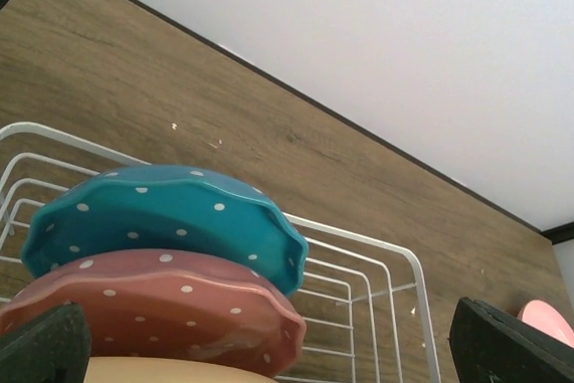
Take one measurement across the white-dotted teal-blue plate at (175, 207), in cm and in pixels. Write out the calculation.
Physical span ≈ 16.4 cm
Opposite edges: (34, 216), (300, 235)
Apparent span = √((300 - 34)² + (235 - 216)²) = 267 px
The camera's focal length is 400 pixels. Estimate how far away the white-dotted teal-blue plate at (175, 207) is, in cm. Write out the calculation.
Distance = focal length · physical span / apparent span = 400 · 16.4 / 267 = 24.6 cm
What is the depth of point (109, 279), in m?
0.20
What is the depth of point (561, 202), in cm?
85.0
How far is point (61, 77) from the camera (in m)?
0.42
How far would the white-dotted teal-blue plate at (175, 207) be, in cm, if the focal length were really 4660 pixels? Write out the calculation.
Distance = focal length · physical span / apparent span = 4660 · 16.4 / 267 = 286.2 cm
